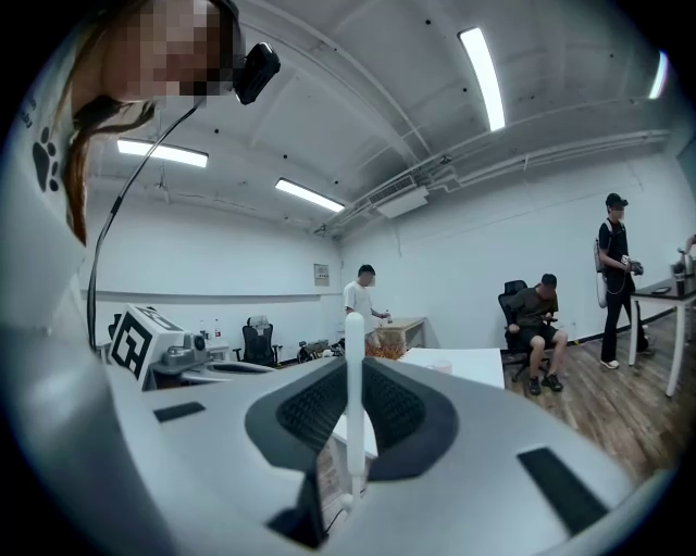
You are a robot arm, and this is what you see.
closest to cam between the spot at pixel (451, 346) and the spot at pixel (383, 229)? Return JSON.
Answer: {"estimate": "spot at pixel (451, 346)"}
I want to know how far the spot at pixel (483, 318) is from the spot at pixel (431, 198). (in m) Return JSON.
Answer: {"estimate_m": 2.50}
How far does the spot at pixel (424, 223) lie from the point of view of this shot in m? Return JSON.
Answer: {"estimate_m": 3.08}
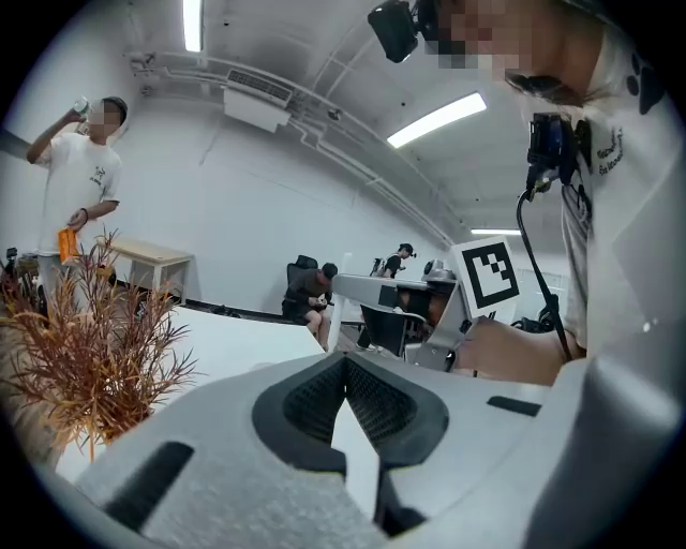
closest to cam between the spot at pixel (282, 240) and the spot at pixel (418, 217)? Return JSON.
Answer: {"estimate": "spot at pixel (282, 240)"}
I want to know how far the spot at pixel (282, 240) is from the spot at pixel (493, 275). (in m) Return JSON.
Answer: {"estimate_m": 2.71}
How far does the spot at pixel (211, 303) lie from the point of view of this shot in m? Return JSON.
Answer: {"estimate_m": 2.08}
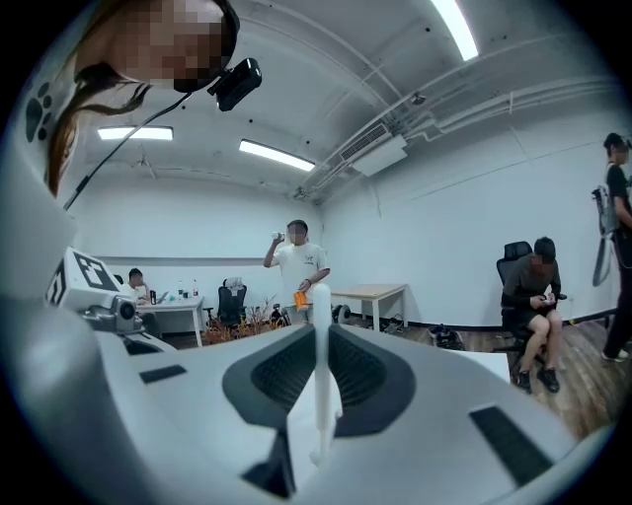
closest to cam between the spot at pixel (237, 256) and the spot at pixel (273, 199)? Return JSON.
Answer: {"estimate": "spot at pixel (237, 256)"}
I want to know how far the spot at pixel (308, 187) is from the spot at pixel (450, 299). (in m) Return JSON.
Answer: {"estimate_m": 3.77}
How far does the spot at pixel (308, 187) lie from the point of view of this shot in m? Return JSON.
Answer: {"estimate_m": 3.64}
